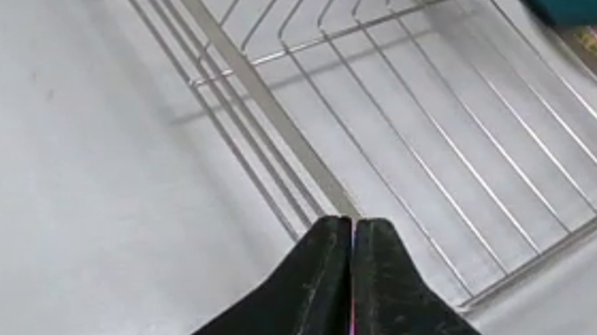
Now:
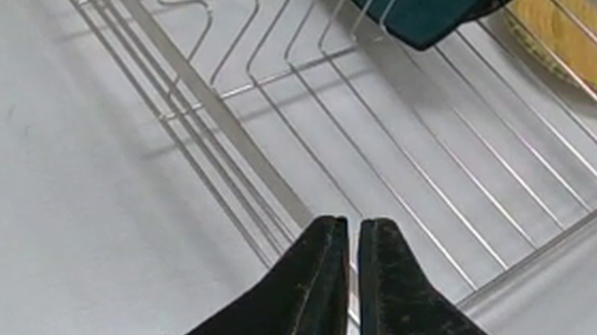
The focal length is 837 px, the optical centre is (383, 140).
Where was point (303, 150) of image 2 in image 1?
[334, 121]
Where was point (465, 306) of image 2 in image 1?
[495, 289]
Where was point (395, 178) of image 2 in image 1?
[427, 152]
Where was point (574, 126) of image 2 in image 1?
out of view
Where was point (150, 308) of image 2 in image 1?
[175, 279]
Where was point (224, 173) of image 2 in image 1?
[253, 143]
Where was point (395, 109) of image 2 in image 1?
[428, 83]
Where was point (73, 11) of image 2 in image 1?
out of view
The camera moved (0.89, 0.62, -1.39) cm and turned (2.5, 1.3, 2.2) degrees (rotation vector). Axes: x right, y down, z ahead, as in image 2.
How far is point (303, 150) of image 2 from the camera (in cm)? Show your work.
In image 1: (334, 121)
Lens distortion: small
Without the rotation = (334, 121) rotated by (-2.5, -1.3, -2.2) degrees = (315, 160)
Parallax in x = 315 - 303 = 12 px
Pixels from centre = 315 - 383 = -68 px
Depth = (focal length · move right - pixels from centre · move ahead) / parallax = (837 · 0.89 - (-68) · (-1.39)) / 12 = (744.93 - 94.52) / 12 = 650.41 / 12 = 54.2 cm
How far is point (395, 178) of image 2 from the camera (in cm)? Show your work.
In image 1: (427, 152)
Lens distortion: small
Without the rotation = (427, 152) rotated by (-2.5, -1.3, -2.2) degrees = (409, 187)
Parallax in x = 409 - 395 = 14 px
Pixels from centre = 409 - 383 = 26 px
Depth = (focal length · move right - pixels from centre · move ahead) / parallax = (837 · 0.89 - 26 · (-1.39)) / 14 = (744.93 - (-36.14)) / 14 = 781.07 / 14 = 55.8 cm
